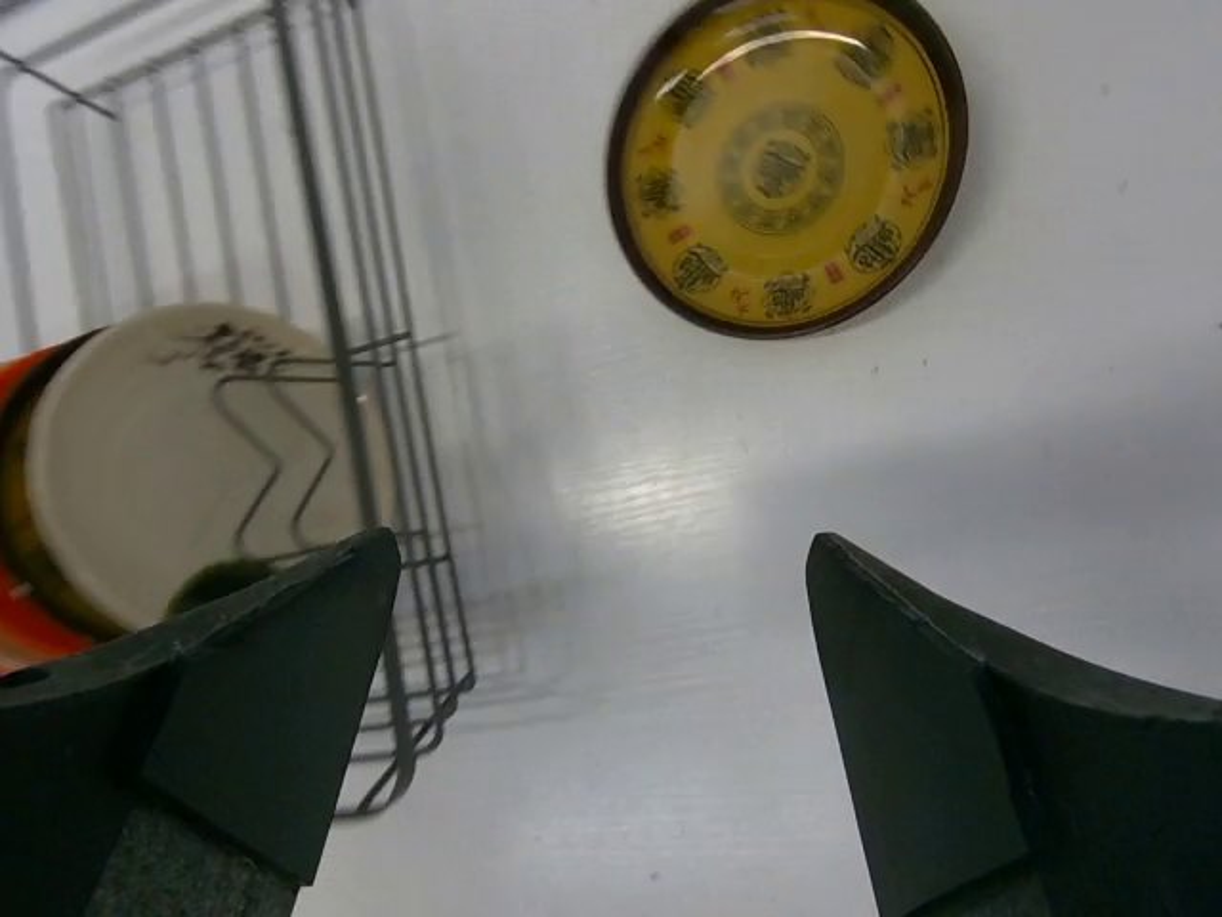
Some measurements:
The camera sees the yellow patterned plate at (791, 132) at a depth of 13 inches.
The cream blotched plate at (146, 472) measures 5 inches across.
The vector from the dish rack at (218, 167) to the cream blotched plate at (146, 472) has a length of 9 inches.
